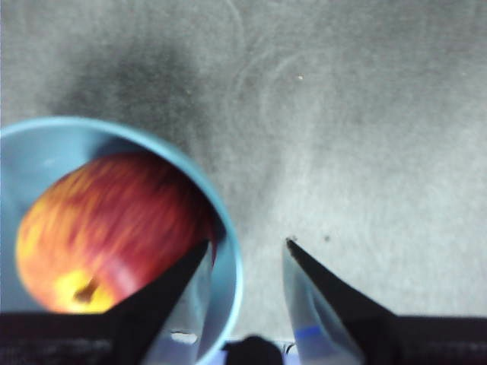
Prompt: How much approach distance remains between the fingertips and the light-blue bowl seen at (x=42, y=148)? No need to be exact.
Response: 0.03 m.

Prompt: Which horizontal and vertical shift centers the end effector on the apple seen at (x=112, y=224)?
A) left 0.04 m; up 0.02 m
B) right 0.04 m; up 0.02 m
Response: A) left 0.04 m; up 0.02 m

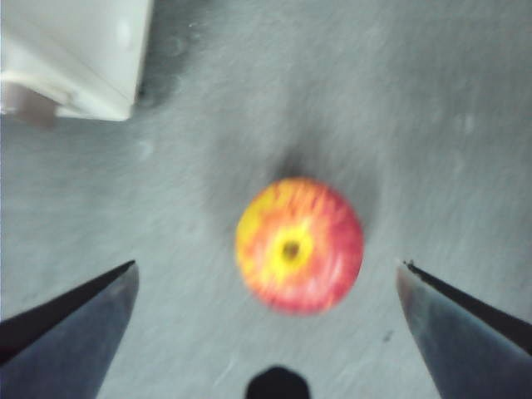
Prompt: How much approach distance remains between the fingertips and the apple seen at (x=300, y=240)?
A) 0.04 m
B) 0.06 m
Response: B) 0.06 m

